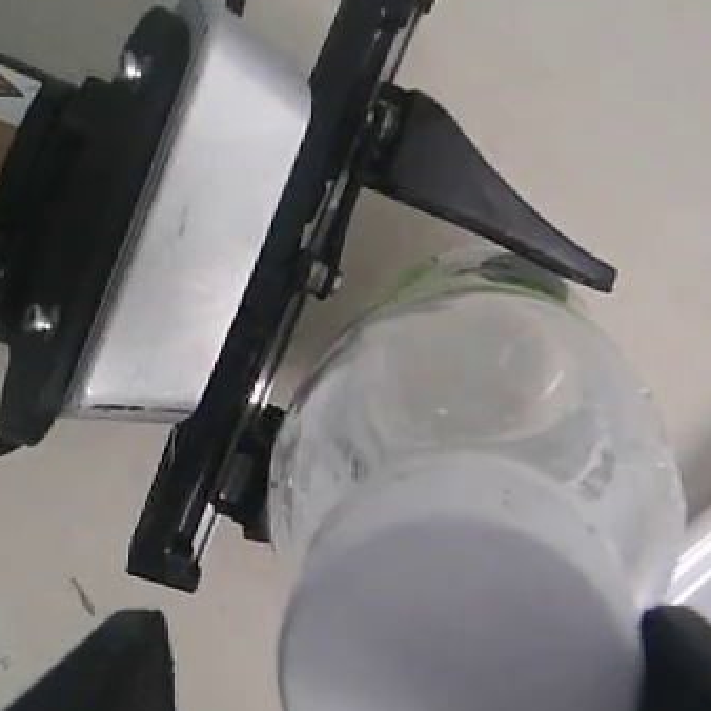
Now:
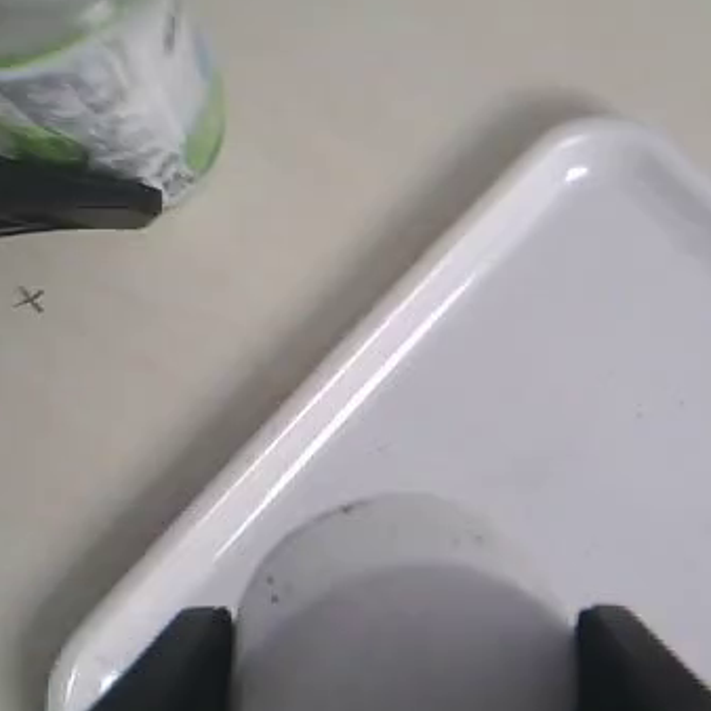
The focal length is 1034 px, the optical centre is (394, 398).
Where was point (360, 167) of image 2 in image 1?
out of view
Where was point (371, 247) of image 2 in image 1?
out of view
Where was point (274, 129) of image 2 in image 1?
[630, 314]
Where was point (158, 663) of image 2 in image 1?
on the gripper
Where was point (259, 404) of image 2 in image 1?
hidden
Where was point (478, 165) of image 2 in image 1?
out of view
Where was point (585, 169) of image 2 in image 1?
out of view
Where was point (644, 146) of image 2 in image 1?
out of view
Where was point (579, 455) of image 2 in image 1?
out of view
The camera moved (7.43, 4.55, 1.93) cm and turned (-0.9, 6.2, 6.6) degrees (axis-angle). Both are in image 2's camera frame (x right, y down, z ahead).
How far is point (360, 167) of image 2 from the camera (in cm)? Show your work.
Match in image 1: out of view, so can't triangulate
Depth: about 32.8 cm
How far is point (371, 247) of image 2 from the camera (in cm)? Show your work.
Match in image 1: out of view, so can't triangulate
Depth: about 32.6 cm
